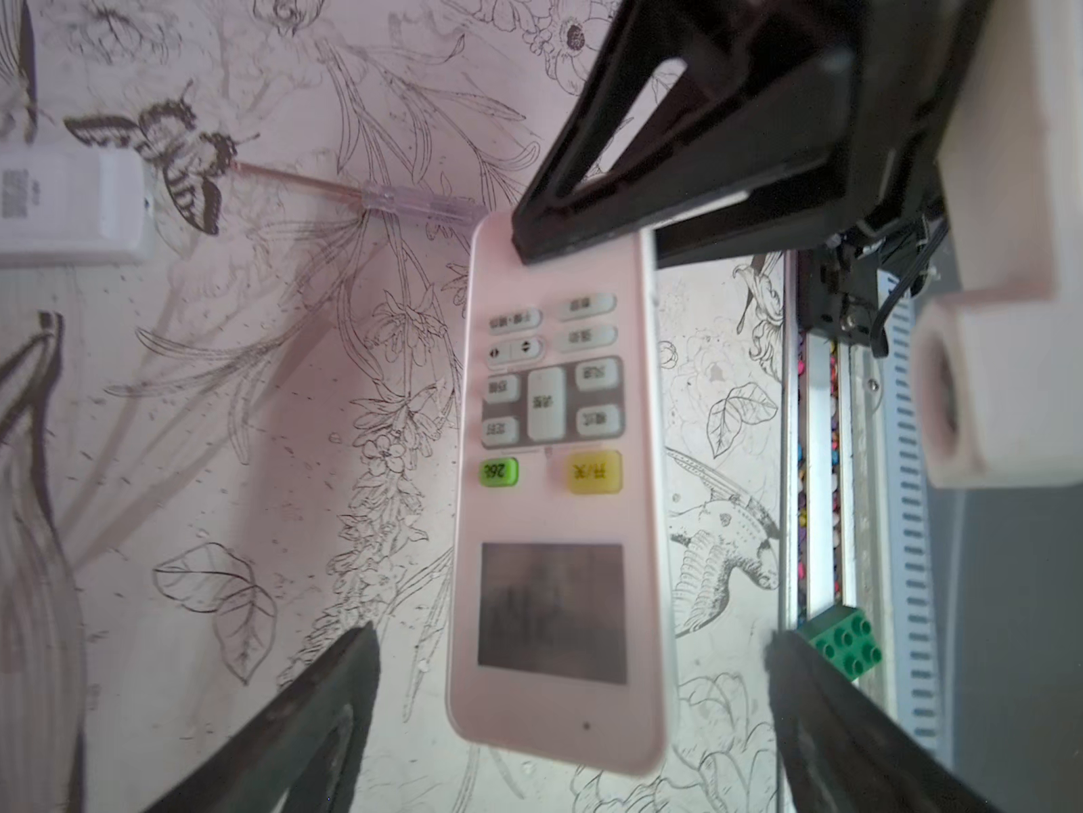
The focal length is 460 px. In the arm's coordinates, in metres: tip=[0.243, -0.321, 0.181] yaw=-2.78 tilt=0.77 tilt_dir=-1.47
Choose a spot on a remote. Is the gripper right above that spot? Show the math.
Remote: at (558, 493)
Spot straight below the gripper: (560, 655)
Offset right in the image ≈ 0.000 m
Offset up in the image ≈ 0.033 m
Image right, in the arm's axes = (cos(yaw), sin(yaw)) = (cos(-2.78), sin(-2.78)) = (-0.935, -0.354)
Image up, in the arm's axes = (-sin(yaw), cos(yaw)) = (0.354, -0.935)
Move = offset right × image right + offset up × image up = 0.000 × (-0.935, -0.354) + 0.033 × (0.354, -0.935) = (0.012, -0.031) m
New position = tip + move = (0.243, -0.321) + (0.012, -0.031) = (0.255, -0.352) m
Length of the move = √(0.012² + (-0.031)²) = 0.033 m
Lined up (within 0.02 m)? 0.033 ≥ 0.02, so no
